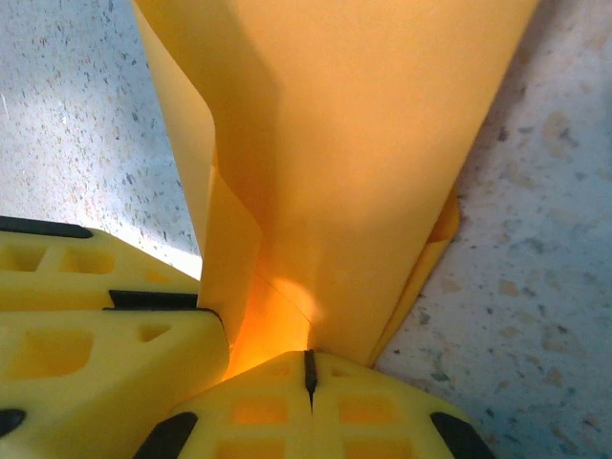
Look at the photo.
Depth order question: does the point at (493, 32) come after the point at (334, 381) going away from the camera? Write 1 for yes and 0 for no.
0
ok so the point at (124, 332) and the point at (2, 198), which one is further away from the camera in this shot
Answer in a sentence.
The farther one is the point at (2, 198).
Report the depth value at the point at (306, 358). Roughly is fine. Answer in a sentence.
It's roughly 8 centimeters from the lens.
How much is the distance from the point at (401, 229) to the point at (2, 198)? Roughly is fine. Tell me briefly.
Approximately 44 centimeters.
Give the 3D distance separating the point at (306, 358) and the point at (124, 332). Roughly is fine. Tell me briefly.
approx 4 centimeters
